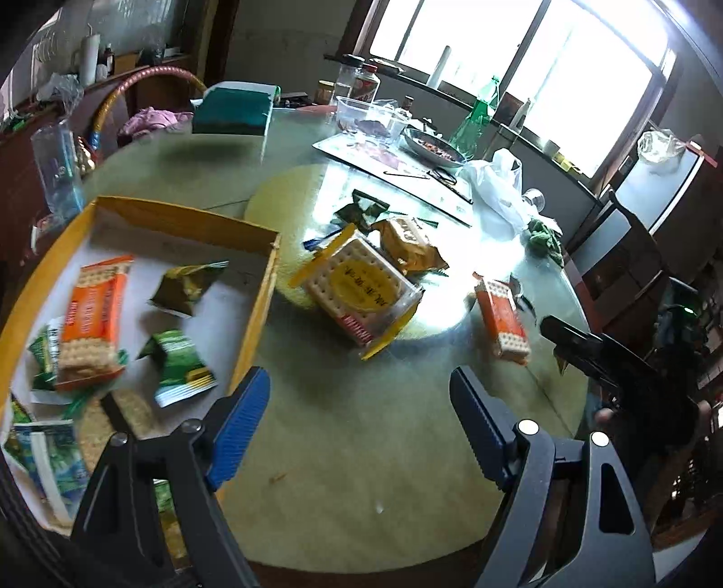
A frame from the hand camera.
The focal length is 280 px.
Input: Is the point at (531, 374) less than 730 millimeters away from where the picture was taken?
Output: yep
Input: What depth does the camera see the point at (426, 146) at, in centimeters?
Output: Its depth is about 64.5 centimeters.
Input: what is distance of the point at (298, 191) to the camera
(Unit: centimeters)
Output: Roughly 36.3 centimeters.
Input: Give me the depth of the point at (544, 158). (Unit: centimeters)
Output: It's roughly 118.7 centimeters from the lens.
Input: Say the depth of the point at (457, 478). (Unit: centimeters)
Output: About 21.7 centimeters.
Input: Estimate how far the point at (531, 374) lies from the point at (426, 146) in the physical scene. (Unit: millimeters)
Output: Around 605 millimeters, point to point.
